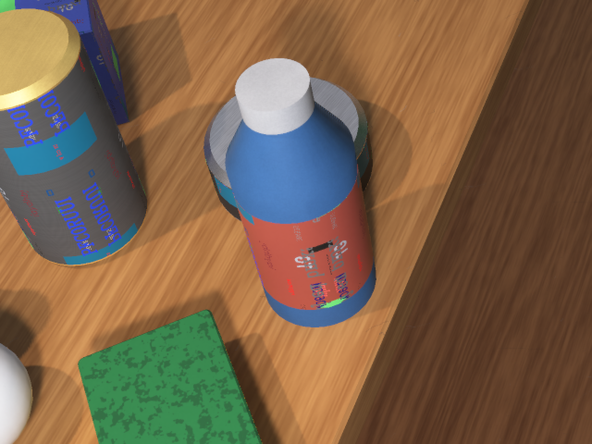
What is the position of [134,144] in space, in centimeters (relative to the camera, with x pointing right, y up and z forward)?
(-9.1, 4.4, 60.3)

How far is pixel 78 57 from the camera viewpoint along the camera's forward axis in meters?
0.47

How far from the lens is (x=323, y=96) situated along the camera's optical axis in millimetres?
552

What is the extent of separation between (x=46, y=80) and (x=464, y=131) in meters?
0.23

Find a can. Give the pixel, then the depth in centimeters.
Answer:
[62,144], 48.6 centimeters

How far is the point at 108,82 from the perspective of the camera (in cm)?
58.9

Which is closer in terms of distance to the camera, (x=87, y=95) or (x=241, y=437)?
(x=241, y=437)

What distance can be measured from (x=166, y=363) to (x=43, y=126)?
11.8 cm

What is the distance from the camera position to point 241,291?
526 millimetres

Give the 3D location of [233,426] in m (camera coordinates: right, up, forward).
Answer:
(-0.026, -0.085, 0.444)

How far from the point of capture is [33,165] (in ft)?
1.60

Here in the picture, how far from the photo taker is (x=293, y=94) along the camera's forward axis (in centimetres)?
41.5

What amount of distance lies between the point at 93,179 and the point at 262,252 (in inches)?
3.81

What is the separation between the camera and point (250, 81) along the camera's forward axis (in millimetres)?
424

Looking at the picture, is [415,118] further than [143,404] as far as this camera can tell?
Yes

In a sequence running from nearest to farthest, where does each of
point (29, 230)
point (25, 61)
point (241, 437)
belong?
point (241, 437), point (25, 61), point (29, 230)

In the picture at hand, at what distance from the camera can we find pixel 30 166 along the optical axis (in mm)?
489

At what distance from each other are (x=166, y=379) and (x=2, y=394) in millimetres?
70
